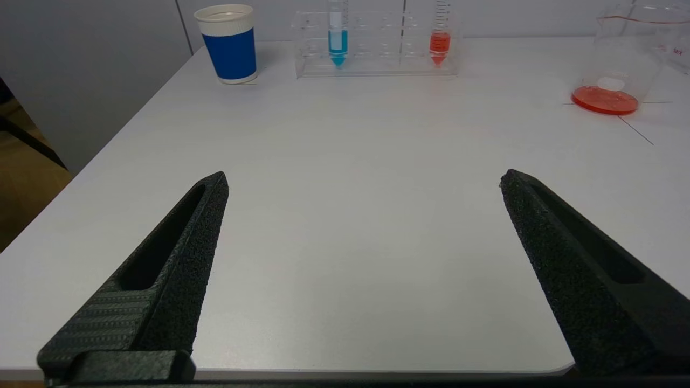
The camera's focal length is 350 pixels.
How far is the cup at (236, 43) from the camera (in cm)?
46.7
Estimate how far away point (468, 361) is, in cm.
20.9
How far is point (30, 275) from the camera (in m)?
0.270
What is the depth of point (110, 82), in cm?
76.5
